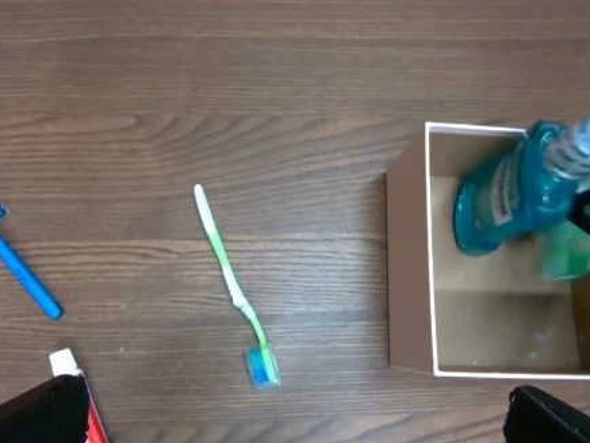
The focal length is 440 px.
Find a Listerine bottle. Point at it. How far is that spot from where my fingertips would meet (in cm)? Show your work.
Where the fingertips would meet: at (290, 401), depth ≈ 9.5 cm
Listerine bottle: at (517, 191), depth ≈ 31.3 cm
Forward = object depth − fingertip depth = 31.3 − 9.5 = 21.8 cm
Right of the fingertips ≈ 16.0 cm
Down from the fingertips ≈ -7.2 cm
Straight-line distance = √(forward² + right² + down²) = √(21.8² + 16.0² + (-7.2)²) = 28.0 cm
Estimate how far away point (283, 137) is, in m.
0.43
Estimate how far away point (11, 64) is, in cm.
41.7
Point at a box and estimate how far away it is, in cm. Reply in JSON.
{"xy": [487, 323], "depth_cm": 40.6}
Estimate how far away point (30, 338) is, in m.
0.37
